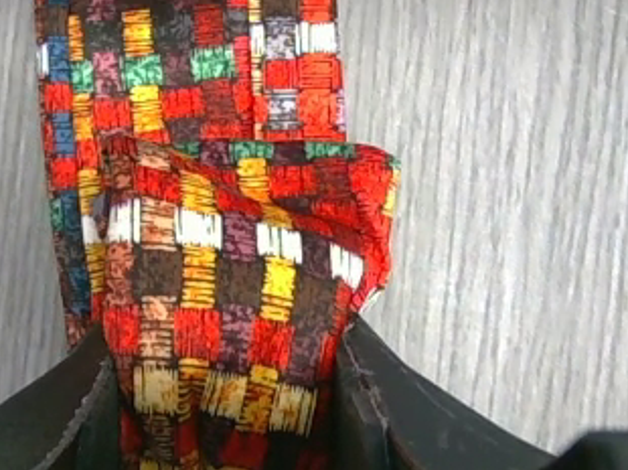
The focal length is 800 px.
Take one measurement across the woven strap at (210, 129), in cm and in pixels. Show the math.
True size ~ 5.7 cm
Edges: (46, 146), (342, 116)
Apparent size = sqrt((342 - 46)**2 + (146 - 116)**2) = 298 px
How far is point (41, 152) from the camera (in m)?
0.156
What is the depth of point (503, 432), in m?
0.086
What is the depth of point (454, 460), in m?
0.075
